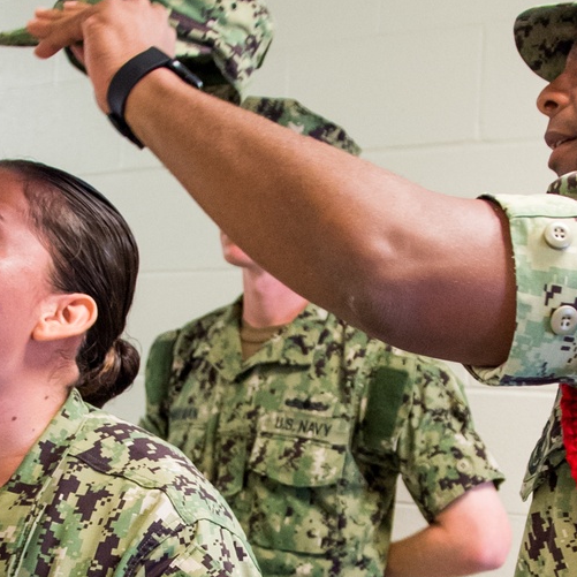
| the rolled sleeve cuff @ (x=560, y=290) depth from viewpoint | 1.212 m |
